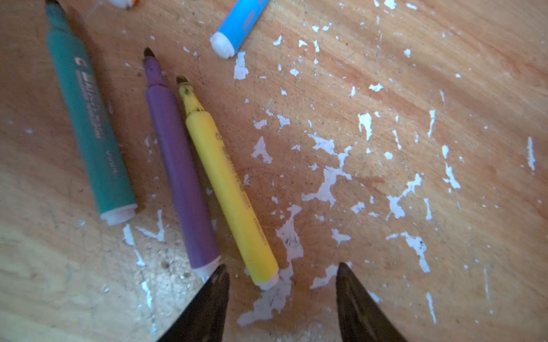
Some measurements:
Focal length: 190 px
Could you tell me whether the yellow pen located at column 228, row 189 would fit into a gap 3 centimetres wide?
Yes.
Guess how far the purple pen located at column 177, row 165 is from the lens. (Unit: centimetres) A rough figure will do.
From the lens, the purple pen located at column 177, row 165 is about 10 centimetres away.
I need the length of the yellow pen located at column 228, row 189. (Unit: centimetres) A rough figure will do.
In the real world, the longest dimension of the yellow pen located at column 228, row 189 is about 12 centimetres.
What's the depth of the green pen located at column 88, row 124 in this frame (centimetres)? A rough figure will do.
Seen from the camera, the green pen located at column 88, row 124 lies at a depth of 10 centimetres.
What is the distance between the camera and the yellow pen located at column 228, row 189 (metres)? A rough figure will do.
In this image, the depth of the yellow pen located at column 228, row 189 is roughly 0.11 metres.
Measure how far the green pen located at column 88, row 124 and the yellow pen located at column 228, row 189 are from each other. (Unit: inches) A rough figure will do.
The distance separating the green pen located at column 88, row 124 and the yellow pen located at column 228, row 189 is roughly 3 inches.
